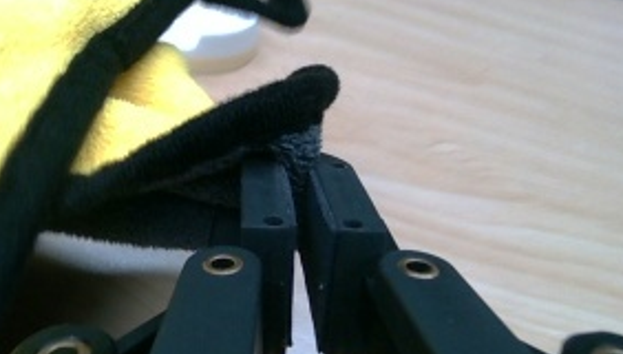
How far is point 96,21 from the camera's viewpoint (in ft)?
0.295

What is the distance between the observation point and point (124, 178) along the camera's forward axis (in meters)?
0.085

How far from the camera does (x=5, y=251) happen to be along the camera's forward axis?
0.071 metres

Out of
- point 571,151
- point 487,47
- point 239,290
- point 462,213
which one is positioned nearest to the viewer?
point 239,290

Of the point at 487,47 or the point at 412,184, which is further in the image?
the point at 487,47

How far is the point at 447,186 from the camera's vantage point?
23.5 centimetres

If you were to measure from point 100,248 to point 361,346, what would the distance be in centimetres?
12.7

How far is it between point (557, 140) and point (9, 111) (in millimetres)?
276

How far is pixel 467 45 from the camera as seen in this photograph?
0.346 metres

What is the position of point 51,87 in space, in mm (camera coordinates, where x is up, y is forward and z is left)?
(16, 81, 46)

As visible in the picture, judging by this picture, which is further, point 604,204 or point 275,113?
point 604,204

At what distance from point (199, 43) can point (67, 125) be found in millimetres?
182

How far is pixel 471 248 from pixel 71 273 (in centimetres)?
15.9

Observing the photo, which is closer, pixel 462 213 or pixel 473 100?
pixel 462 213

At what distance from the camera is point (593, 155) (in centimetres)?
27.5

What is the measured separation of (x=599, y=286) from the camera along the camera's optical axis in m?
0.209

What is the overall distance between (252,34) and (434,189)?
0.423 ft

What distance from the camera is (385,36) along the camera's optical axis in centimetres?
33.6

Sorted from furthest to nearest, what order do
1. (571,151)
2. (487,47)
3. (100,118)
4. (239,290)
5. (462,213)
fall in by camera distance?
1. (487,47)
2. (571,151)
3. (462,213)
4. (100,118)
5. (239,290)

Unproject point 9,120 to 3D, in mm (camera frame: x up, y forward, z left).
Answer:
(10, 75, 51)

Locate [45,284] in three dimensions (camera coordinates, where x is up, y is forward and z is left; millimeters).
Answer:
(-38, 160, 94)

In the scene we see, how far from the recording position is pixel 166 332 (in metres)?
0.055
